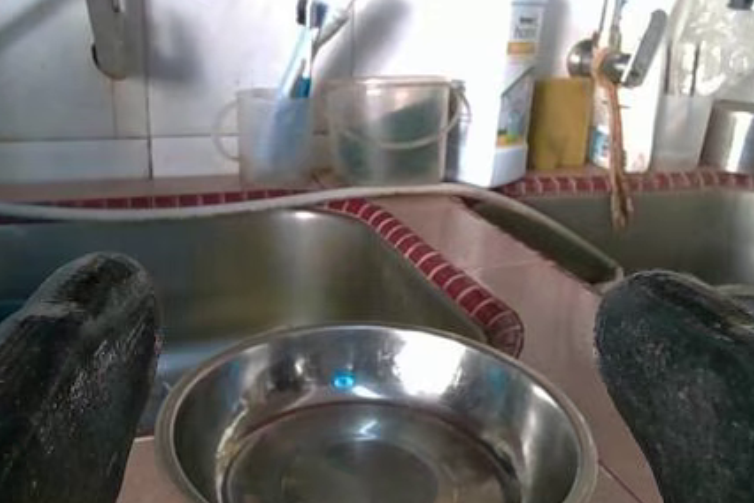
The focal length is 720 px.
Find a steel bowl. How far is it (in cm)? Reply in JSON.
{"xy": [369, 457], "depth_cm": 27.5}
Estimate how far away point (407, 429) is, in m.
0.290
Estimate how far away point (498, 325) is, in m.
0.398
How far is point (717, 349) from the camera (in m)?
0.078
